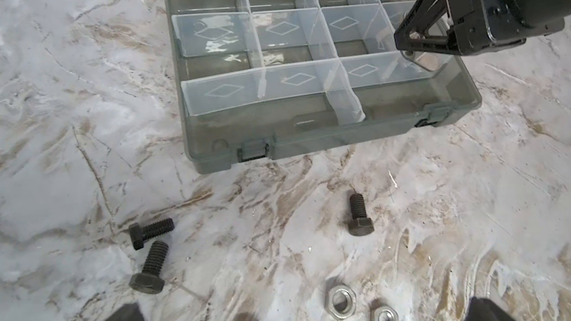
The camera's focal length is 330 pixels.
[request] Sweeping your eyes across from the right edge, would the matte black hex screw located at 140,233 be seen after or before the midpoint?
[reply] after
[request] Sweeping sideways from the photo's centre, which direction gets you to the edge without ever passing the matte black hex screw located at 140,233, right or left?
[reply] right
